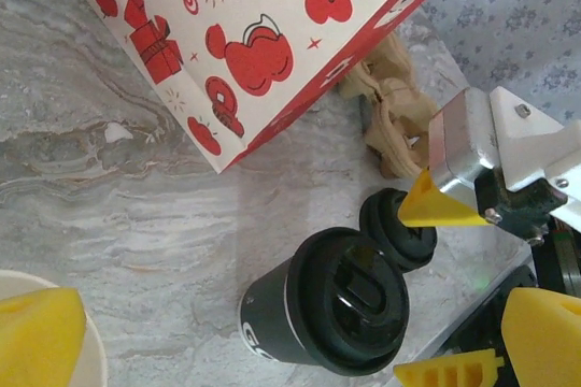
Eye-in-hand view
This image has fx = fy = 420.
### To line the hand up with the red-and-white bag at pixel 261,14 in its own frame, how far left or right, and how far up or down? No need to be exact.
2 cm to the left; 4 cm up

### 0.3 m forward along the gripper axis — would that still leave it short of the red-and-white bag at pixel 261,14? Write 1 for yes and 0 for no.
0

